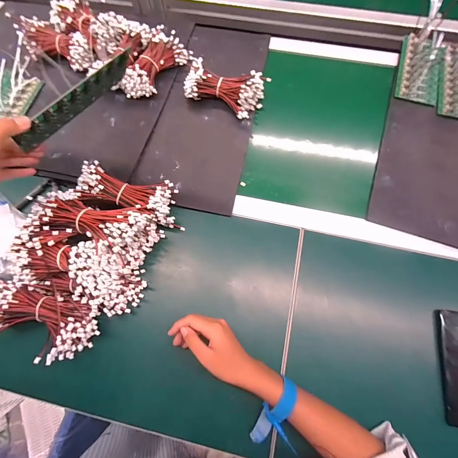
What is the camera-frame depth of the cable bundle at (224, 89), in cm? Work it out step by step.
Opposite edges: (185, 77), (263, 99)
Real span across the view ≈ 17.0 cm
Apparent span = √((263 - 185)² + (99 - 77)²) = 81 px
Focal length ≈ 250 px
Distance from the camera = focal length × real span / apparent span = 250 × 17.0 / 81 = 52.5 cm
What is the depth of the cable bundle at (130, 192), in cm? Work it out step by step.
Opposite edges: (80, 175), (174, 202)
Real span across the view ≈ 17.2 cm
Apparent span = √((174 - 80)² + (202 - 175)²) = 98 px
Distance from the camera = focal length × real span / apparent span = 250 × 17.2 / 98 = 43.9 cm
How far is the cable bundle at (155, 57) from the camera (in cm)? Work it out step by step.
Opposite edges: (174, 30), (127, 98)
Real span across the view ≈ 18.1 cm
Apparent span = √((174 - 127)² + (98 - 30)²) = 83 px
Distance from the camera = focal length × real span / apparent span = 250 × 18.1 / 83 = 54.5 cm
